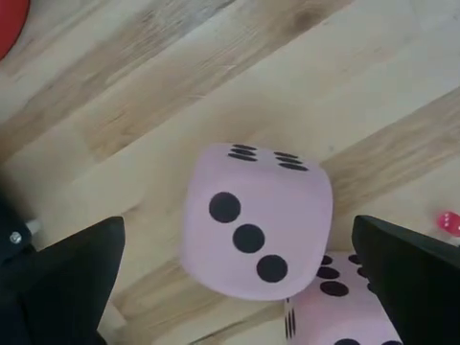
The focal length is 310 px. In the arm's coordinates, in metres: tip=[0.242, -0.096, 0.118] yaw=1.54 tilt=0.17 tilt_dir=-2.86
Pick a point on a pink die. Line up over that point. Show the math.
Pink die: at (258, 209)
Spot straight below the gripper: (240, 193)
Offset right in the image ≈ 0.009 m
Offset up in the image ≈ -0.009 m
Image right, in the arm's axes = (cos(yaw), sin(yaw)) = (cos(1.54), sin(1.54)) = (0.031, 1.000)
Image up, in the arm's axes = (-sin(yaw), cos(yaw)) = (-1.000, 0.031)
Move = offset right × image right + offset up × image up = 0.009 × (0.031, 1.000) + (-0.009) × (-1.000, 0.031) = (0.009, 0.009) m
New position = tip + move = (0.242, -0.096) + (0.009, 0.009) = (0.251, -0.087) m
Distance to move = √(0.009² + 0.009²) = 0.013 m
Already lined up (within 0.02 m)? 0.013 < 0.02, so yes
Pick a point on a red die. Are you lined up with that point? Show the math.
Red die: at (452, 221)
Spot straight below the gripper: (240, 193)
Offset right in the image ≈ 0.158 m
Offset up in the image ≈ -0.036 m
Image right, in the arm's axes = (cos(yaw), sin(yaw)) = (cos(1.54), sin(1.54)) = (0.031, 1.000)
Image up, in the arm's axes = (-sin(yaw), cos(yaw)) = (-1.000, 0.031)
Move = offset right × image right + offset up × image up = 0.158 × (0.031, 1.000) + (-0.036) × (-1.000, 0.031) = (0.041, 0.157) m
New position = tip + move = (0.242, -0.096) + (0.041, 0.157) = (0.283, 0.061) m
Distance to move = √(0.041² + 0.157²) = 0.162 m
Lined up (within 0.02 m)? 0.162 ≥ 0.02, so no
